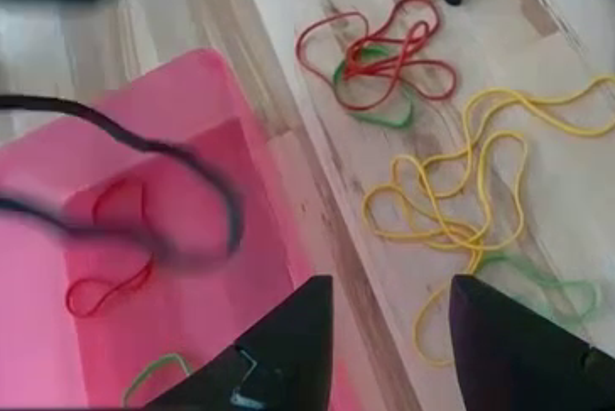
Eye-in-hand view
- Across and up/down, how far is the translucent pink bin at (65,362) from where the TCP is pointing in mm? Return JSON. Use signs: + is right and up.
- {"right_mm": -201, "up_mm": -162}
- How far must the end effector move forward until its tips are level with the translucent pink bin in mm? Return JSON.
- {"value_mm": 206}
